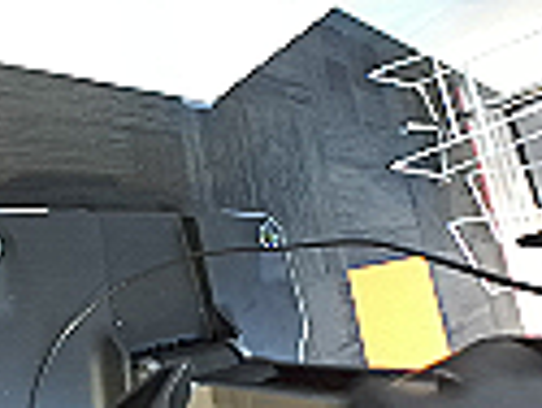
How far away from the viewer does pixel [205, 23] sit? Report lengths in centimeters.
87.9

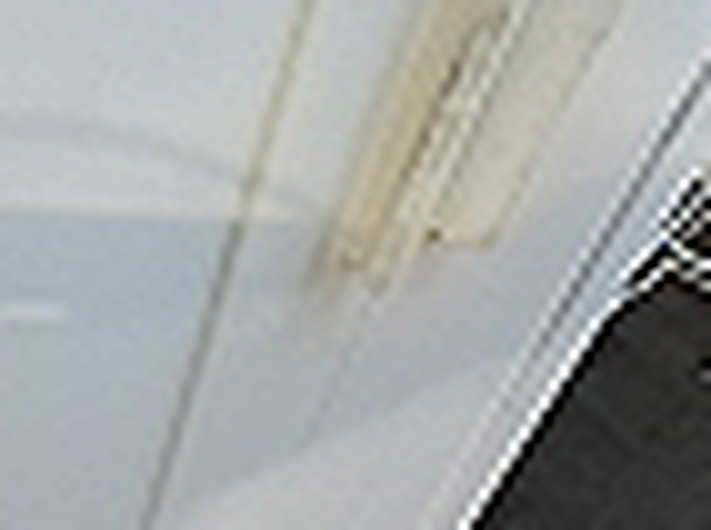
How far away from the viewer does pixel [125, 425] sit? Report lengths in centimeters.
40.5

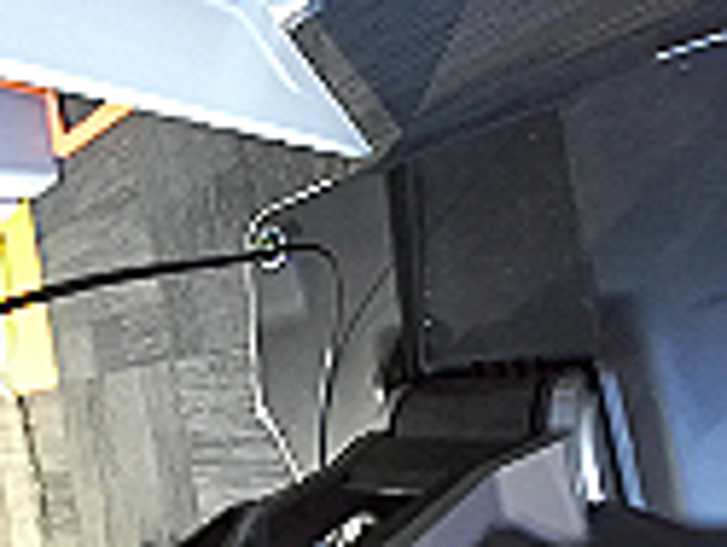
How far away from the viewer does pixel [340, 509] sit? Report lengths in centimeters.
33.6

